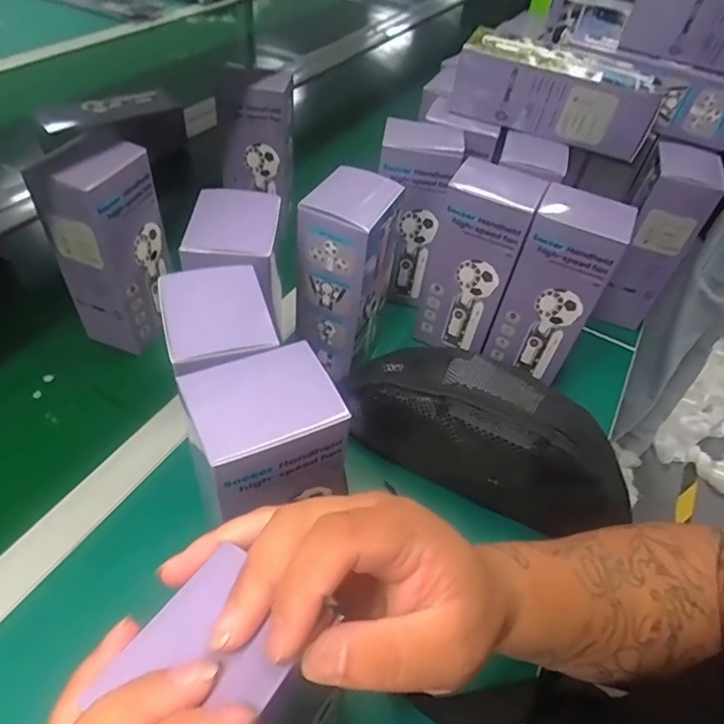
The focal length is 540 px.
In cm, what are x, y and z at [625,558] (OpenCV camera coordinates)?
(16.7, 12.5, 34.0)

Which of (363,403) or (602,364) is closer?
(363,403)

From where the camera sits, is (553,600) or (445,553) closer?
(445,553)

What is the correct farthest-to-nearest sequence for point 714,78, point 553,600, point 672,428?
point 672,428 > point 714,78 > point 553,600

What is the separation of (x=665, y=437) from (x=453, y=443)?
4.297 feet

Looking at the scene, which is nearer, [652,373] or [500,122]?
[500,122]

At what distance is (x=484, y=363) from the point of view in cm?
50.2

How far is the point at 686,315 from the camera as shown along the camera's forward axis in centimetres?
94.2

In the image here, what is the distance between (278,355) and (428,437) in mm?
178

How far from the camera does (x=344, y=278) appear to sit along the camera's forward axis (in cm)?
45.4

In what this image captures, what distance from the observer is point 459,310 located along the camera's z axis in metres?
0.559

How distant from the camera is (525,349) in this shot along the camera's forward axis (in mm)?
558

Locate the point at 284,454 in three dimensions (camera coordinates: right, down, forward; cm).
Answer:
(-4.2, 5.0, 29.3)

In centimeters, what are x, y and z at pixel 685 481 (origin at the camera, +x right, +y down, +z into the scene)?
(84.1, 31.1, 139.7)

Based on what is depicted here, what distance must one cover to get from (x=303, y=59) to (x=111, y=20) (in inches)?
36.55

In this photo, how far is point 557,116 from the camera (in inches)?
20.79

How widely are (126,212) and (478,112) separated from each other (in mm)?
366

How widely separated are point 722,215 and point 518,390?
0.523 meters

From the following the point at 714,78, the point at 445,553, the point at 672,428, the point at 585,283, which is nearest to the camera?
the point at 445,553

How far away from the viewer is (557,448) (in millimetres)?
424

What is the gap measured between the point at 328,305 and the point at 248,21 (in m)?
1.374

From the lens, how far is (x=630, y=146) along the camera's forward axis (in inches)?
21.41

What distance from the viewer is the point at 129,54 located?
132.7 cm
